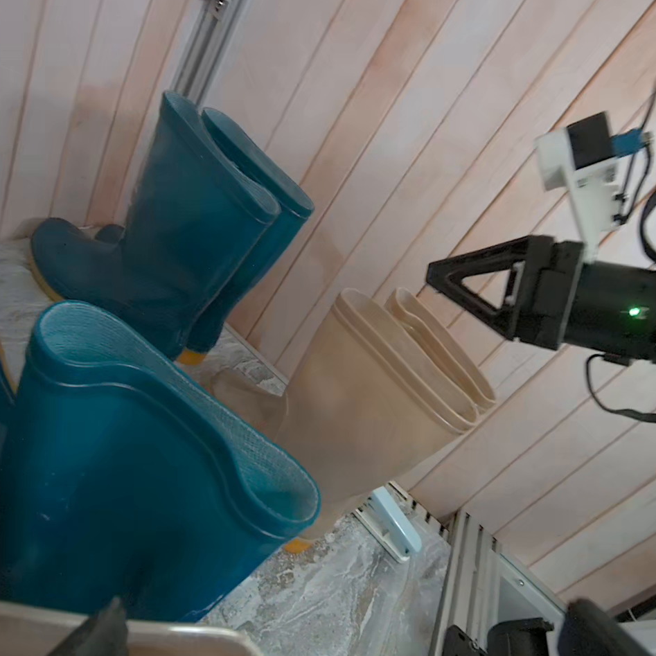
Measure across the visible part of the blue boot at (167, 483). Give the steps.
Actual size ≈ 15.0 cm
Opposite edges: (7, 441), (310, 522)
Size in pixels = √((310 - 7)² + (522 - 441)²) = 314 px
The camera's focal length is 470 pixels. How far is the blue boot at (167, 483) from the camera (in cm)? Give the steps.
Distance from the camera = focal length × actual size / size in pixels = 470 × 15.0 / 314 = 22.5 cm
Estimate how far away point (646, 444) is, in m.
0.661
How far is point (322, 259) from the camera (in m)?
0.737
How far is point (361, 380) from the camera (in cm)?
41.2
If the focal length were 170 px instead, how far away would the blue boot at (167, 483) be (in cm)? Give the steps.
Distance from the camera = focal length × actual size / size in pixels = 170 × 15.0 / 314 = 8.1 cm
